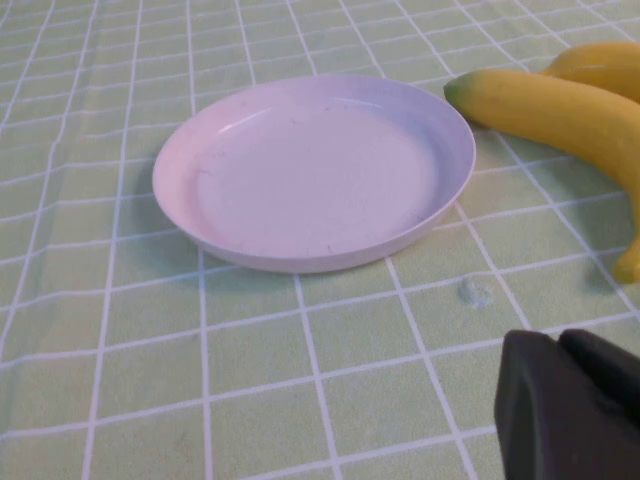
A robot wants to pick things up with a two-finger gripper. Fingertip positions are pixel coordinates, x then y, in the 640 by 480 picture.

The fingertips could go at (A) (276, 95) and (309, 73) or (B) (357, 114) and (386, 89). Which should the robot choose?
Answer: B

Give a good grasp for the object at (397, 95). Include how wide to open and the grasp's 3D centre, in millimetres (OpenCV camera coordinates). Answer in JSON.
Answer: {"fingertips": [[414, 201], [473, 230]], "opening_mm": 39, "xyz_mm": [69, -18, 326]}

